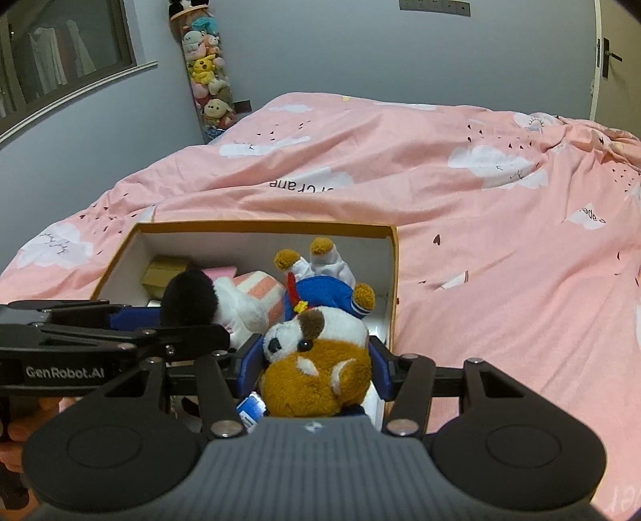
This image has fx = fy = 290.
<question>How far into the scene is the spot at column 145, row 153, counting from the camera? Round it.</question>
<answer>150 centimeters</answer>
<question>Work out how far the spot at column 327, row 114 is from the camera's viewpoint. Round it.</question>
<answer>84 centimeters</answer>
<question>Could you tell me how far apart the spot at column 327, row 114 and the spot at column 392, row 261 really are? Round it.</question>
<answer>75 centimeters</answer>
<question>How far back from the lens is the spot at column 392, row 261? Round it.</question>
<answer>27 centimeters</answer>
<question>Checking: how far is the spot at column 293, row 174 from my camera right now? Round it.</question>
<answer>54 centimeters</answer>
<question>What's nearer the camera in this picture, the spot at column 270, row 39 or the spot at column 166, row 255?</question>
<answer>the spot at column 166, row 255</answer>
